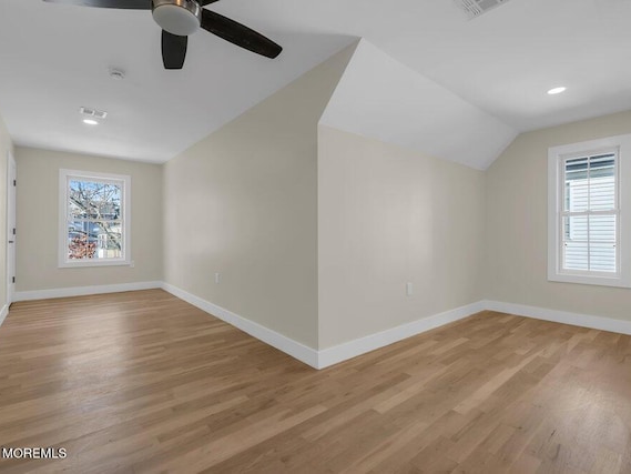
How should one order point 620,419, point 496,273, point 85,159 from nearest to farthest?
1. point 620,419
2. point 496,273
3. point 85,159

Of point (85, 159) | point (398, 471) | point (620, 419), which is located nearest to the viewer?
point (398, 471)

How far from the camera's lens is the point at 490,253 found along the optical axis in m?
4.60

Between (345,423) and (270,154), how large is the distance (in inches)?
92.8

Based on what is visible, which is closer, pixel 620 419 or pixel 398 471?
pixel 398 471

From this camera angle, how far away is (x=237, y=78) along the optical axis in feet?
8.89

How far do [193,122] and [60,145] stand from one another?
2.69 m

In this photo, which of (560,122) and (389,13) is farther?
(560,122)

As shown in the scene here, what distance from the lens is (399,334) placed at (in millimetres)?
3246

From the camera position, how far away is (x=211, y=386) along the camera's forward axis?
7.36 ft

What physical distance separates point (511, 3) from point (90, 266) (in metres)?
6.47

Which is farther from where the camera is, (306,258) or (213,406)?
(306,258)

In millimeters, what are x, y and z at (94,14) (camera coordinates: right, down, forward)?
(-1360, -1368, 1934)

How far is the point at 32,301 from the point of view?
4.82 meters

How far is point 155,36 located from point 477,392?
10.8ft

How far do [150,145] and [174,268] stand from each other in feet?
6.69

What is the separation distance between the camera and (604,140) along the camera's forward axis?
366 centimetres

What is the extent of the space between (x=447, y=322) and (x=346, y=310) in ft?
5.74

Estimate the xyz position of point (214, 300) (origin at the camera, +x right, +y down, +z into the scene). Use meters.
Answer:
(-1.33, 0.83, 4.15)

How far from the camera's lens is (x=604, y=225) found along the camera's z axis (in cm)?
376

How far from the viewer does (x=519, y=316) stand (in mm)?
4210

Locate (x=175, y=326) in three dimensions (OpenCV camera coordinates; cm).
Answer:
(-162, 104, 364)

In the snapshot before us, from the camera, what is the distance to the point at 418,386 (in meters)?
2.28
